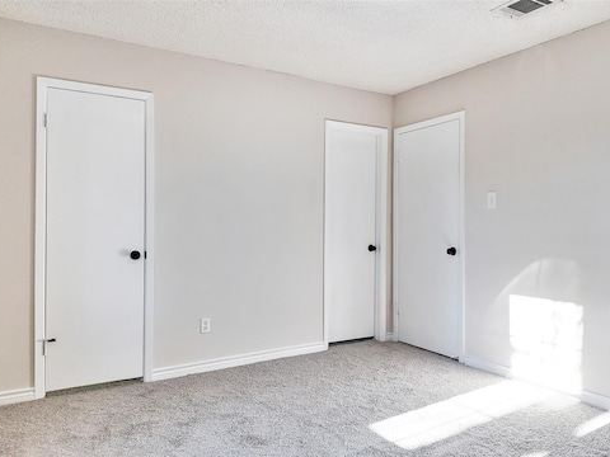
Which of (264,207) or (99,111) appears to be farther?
(264,207)

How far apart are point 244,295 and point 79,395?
1336 millimetres

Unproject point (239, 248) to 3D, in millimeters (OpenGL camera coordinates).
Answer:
(-528, -160, -3826)

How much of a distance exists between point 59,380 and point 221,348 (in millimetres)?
1125

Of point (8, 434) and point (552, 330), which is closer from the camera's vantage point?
point (8, 434)

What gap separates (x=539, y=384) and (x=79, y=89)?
380 centimetres

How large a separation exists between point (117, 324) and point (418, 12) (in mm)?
2891

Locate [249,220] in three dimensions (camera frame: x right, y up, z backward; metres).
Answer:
(-0.45, 0.07, -3.87)

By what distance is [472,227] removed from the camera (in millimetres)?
3760

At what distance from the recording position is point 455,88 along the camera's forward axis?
394cm

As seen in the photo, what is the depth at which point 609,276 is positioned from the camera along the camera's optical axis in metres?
2.83

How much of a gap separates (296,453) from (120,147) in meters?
2.35

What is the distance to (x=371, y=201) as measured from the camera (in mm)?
4611

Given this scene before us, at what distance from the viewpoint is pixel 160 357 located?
3.50 m

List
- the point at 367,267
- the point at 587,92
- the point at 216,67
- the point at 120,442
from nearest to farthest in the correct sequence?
the point at 120,442 < the point at 587,92 < the point at 216,67 < the point at 367,267

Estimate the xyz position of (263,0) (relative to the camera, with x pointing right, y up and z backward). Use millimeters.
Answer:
(-237, 1325, -2727)

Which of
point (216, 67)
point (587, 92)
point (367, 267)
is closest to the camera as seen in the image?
point (587, 92)

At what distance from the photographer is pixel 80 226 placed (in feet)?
10.6

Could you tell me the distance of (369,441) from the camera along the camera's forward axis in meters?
2.45

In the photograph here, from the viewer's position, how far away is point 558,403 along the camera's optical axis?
2.95 metres

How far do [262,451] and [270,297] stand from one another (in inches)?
67.3

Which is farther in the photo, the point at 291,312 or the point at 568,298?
the point at 291,312

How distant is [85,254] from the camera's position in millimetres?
3257
